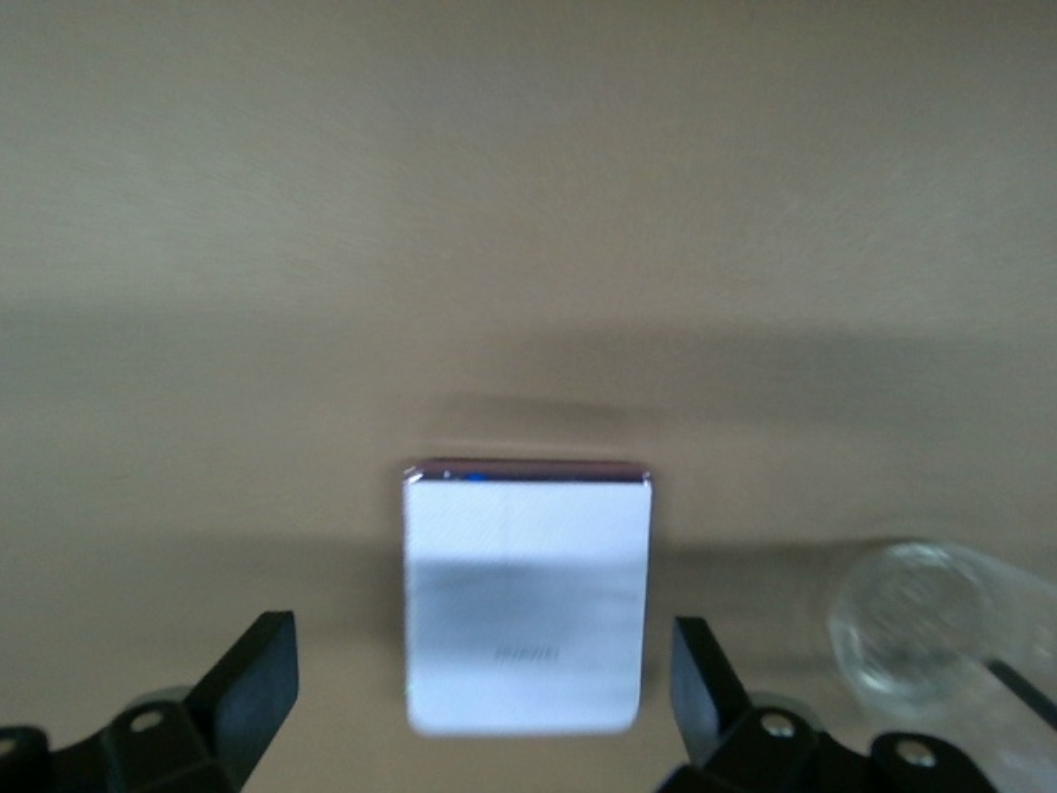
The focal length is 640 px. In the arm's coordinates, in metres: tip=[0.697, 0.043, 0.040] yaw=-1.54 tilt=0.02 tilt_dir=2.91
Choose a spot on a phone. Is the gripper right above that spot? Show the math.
Phone: at (526, 552)
Where the gripper would land: (497, 574)
Error right in the picture: about 0.008 m
Error up in the picture: about 0.008 m
Picture right, in the arm's axes = (cos(yaw), sin(yaw)) = (cos(-1.54), sin(-1.54)) = (0.031, -1.000)
Picture up, in the arm's axes = (-sin(yaw), cos(yaw)) = (1.000, 0.031)
Move = error right * picture right + error up * picture up = 0.008 * (0.031, -1.000) + 0.008 * (1.000, 0.031) = (0.008, -0.008) m
Goal = tip + move = (0.697, 0.043) + (0.008, -0.008) = (0.705, 0.035) m
Length of the move = sqrt(0.008^2 + (-0.008)^2) = 0.011 m
Lined up (within 0.02 m)? 0.011 < 0.02, so yes
